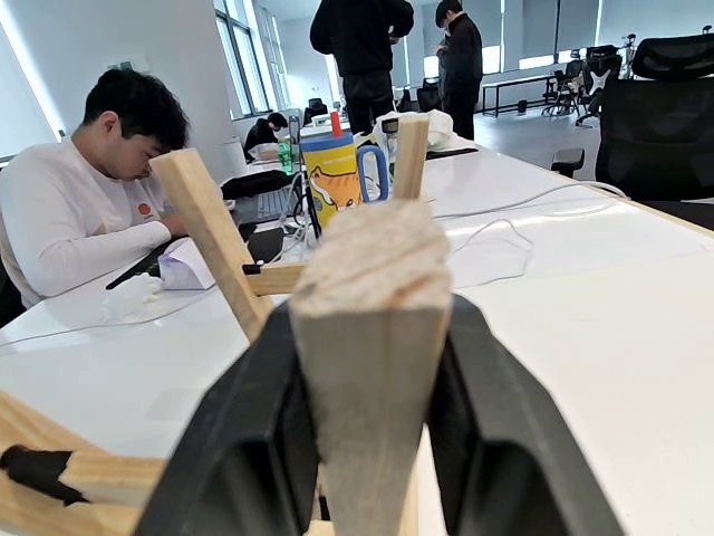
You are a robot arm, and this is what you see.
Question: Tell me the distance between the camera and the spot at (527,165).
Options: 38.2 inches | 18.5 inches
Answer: 38.2 inches

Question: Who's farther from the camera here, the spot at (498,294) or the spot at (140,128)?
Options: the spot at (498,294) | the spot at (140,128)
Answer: the spot at (140,128)

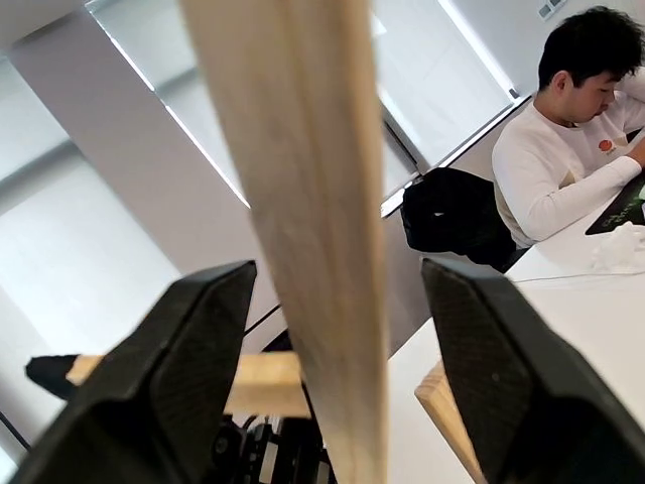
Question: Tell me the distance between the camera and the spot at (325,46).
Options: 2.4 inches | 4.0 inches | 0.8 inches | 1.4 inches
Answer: 2.4 inches

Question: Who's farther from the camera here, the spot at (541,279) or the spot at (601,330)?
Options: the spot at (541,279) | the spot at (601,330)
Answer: the spot at (541,279)

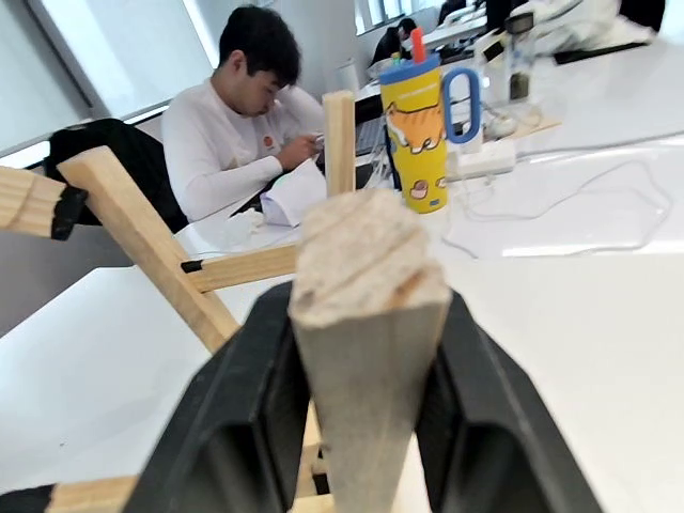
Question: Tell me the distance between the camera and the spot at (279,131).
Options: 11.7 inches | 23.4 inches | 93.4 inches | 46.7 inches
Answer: 46.7 inches

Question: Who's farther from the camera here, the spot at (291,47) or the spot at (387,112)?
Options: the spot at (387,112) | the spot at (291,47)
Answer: the spot at (291,47)

